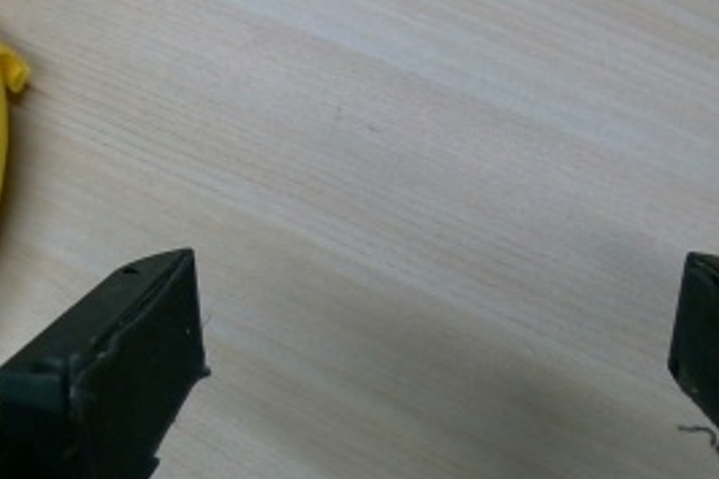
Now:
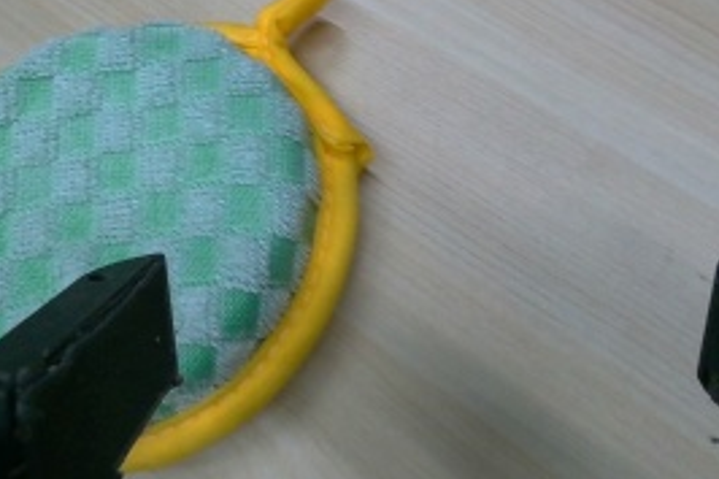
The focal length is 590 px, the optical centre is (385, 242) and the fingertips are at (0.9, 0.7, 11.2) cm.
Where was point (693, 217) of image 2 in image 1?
[360, 72]
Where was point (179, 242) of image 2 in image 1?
out of view
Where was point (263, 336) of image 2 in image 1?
out of view
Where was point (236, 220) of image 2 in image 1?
out of view
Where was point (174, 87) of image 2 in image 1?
out of view
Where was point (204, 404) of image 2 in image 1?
out of view
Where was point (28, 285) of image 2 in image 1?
out of view
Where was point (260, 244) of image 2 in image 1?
out of view
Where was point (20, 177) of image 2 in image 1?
out of view
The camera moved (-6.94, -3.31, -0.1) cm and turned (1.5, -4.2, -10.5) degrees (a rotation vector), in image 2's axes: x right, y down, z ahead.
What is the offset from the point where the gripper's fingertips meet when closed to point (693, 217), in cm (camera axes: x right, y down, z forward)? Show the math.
In image 1: (360, 72)
Lens distortion: small
With the camera's turn undone = (360, 72) rotated by (-1.5, 4.2, 10.5) degrees = (433, 91)
Disparity in x = 433 - 693 = -260 px
Pixels from centre = 433 - 385 = 48 px
Depth = (focal length × move right - pixels from centre × move ahead) / disparity = (590 × (-6.94) - 48 × (-0.1)) / (-260) = (-4094.6 - (-4.8)) / (-260) = -4089.8 / (-260) = 15.7 cm
Right of the camera = (x - centre x) × depth / focal length = (693 - 385) × 15.7 / 590 = 8.2 cm
Down from the camera = (y - centre y) × depth / focal length = (217 - 242) × 15.7 / 590 = -0.7 cm
Offset = (right, down, depth) - fingertips = (8.2, -0.7, 15.7) - (0.9, 0.7, 11.2) = (7.3, -1.4, 4.5) cm
Between the fingers? no
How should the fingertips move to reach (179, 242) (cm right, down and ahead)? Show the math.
In image 1: out of view, so can't triangulate
Estimated depth ≈ 13.3 cm
Right of the camera = (x - centre x) × depth / focal length = (179 - 385) × 13.3 / 590 = -4.6 cm
Down from the camera = (y - centre y) × depth / focal length = (242 - 242) × 13.3 / 590 = 0.0 cm
Offset = (right, down, depth) - fingertips = (-4.6, 0.0, 13.3) - (0.9, 0.7, 11.2) = (-5.5, -0.7, 2.1) cm
Between the fingers? no
